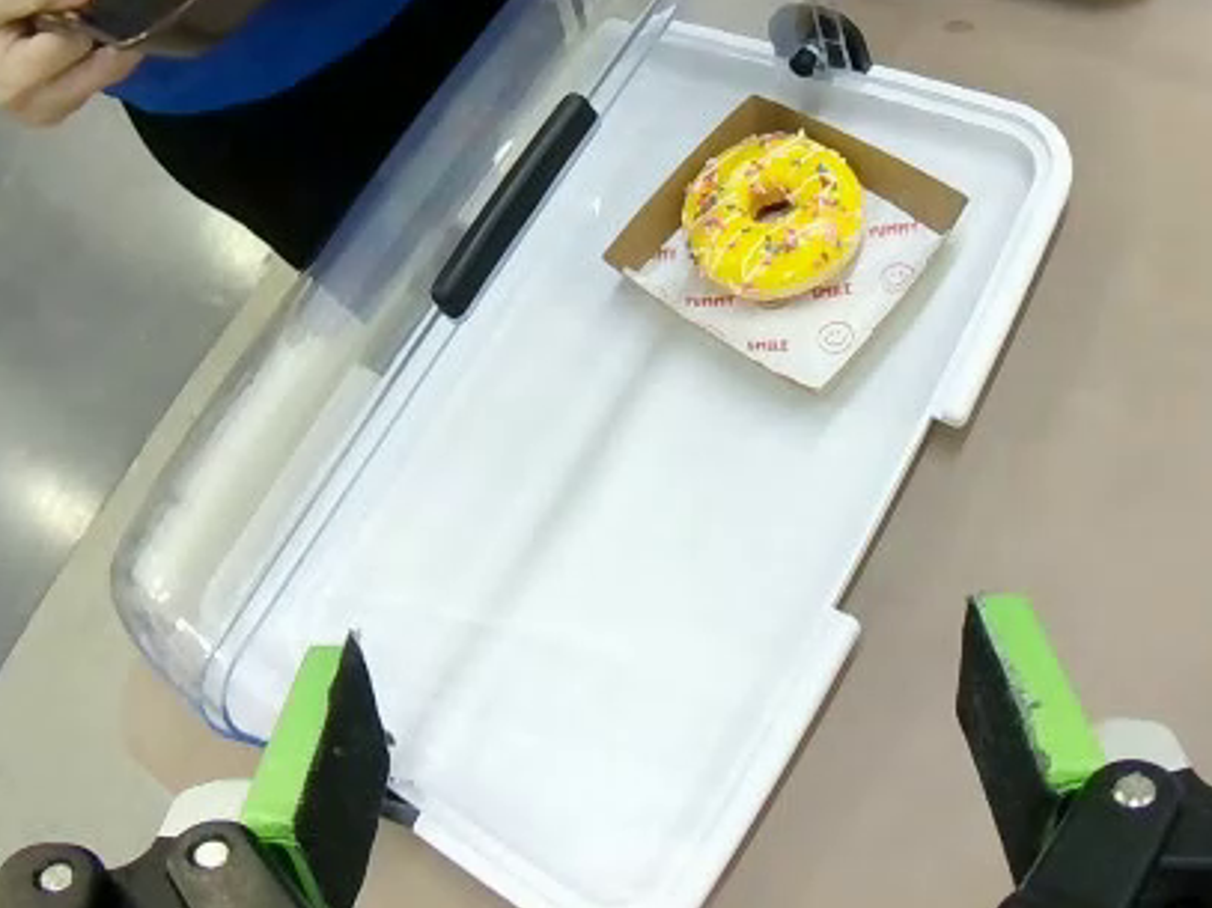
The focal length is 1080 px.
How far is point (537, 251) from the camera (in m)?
0.60
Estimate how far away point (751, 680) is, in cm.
45.3
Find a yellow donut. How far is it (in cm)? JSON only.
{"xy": [769, 212], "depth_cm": 54.8}
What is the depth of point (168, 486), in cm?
39.1
